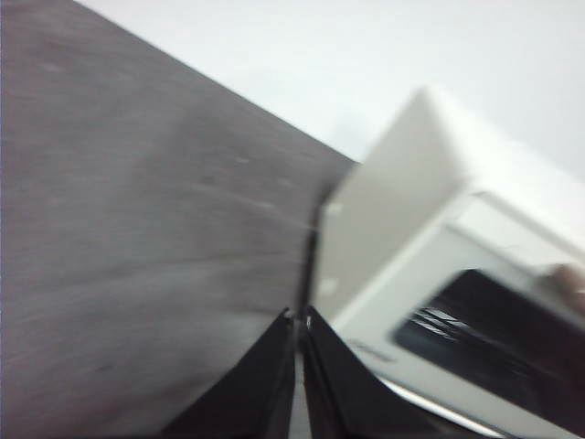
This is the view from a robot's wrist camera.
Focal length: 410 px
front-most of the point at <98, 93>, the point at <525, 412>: point at <525, 412>
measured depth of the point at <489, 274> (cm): 25.7
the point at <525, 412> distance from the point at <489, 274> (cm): 16.0
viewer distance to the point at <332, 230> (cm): 42.0
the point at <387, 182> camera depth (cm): 34.4
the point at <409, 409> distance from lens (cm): 7.0
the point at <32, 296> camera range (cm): 26.5
